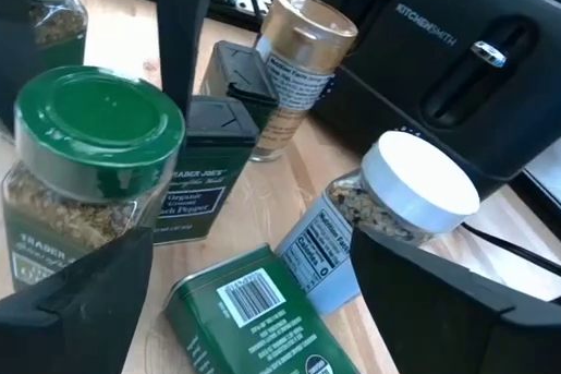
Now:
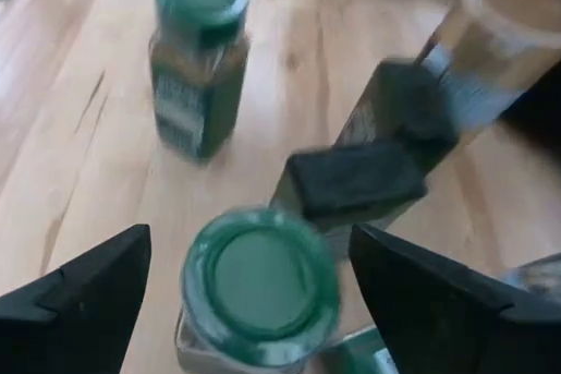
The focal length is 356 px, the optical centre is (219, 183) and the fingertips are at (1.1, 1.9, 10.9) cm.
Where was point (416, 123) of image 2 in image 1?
[246, 85]
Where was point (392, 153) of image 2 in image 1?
[227, 100]
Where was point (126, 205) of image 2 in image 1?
out of view
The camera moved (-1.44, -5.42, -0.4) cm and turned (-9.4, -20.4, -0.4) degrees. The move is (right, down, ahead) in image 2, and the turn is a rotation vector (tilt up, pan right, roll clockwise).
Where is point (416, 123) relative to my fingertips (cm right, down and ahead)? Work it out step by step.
In image 1: (246, 85)
Lens distortion: small
With the camera's turn undone = (246, 85) rotated by (9.4, 20.4, 0.4) degrees = (391, 5)
Shift in y = 5 - 123 = -118 px
Pixels from centre = 5 - 183 = -178 px
Depth = (focal length × move down - pixels from centre × move ahead) / shift = (356 × (-5.42) - (-178) × (-0.4)) / (-118) = (-1929.52 - 71.2) / (-118) = -2000.72 / (-118) = 17.0 cm
Right of the camera ≈ 9.6 cm
Down from the camera ≈ -2.9 cm
Offset = (right, down, depth) - fingertips = (9.6, -2.9, 17.0) - (1.1, 1.9, 10.9) = (8.5, -4.8, 6.1) cm
Would the fingertips close on that exact spot? no
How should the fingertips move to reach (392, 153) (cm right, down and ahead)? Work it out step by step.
In image 1: (227, 100)
Lens distortion: small
With the camera's turn undone = (227, 100) rotated by (9.4, 20.4, 0.4) degrees = (366, 26)
Shift in y = 26 - 153 = -127 px
Pixels from centre = 26 - 183 = -157 px
Depth = (focal length × move down - pixels from centre × move ahead) / shift = (356 × (-5.42) - (-157) × (-0.4)) / (-127) = (-1929.52 - 62.8) / (-127) = -1992.32 / (-127) = 15.7 cm
Right of the camera = (x - centre x) × depth / focal length = (392 - 219) × 15.7 / 356 = 7.6 cm
Down from the camera = (y - centre y) × depth / focal length = (153 - 183) × 15.7 / 356 = -1.3 cm
Offset = (right, down, depth) - fingertips = (7.6, -1.3, 15.7) - (1.1, 1.9, 10.9) = (6.5, -3.2, 4.8) cm
Would the fingertips close on that exact spot? no
